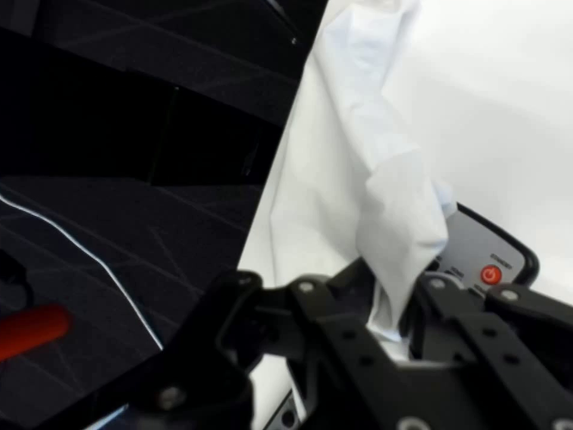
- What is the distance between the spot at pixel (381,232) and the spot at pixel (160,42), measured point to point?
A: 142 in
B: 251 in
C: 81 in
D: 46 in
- D: 46 in
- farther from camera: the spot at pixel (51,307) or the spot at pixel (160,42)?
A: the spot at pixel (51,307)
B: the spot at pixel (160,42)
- B: the spot at pixel (160,42)
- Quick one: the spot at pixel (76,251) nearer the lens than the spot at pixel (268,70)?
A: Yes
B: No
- B: No
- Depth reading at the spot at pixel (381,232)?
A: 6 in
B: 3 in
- A: 6 in
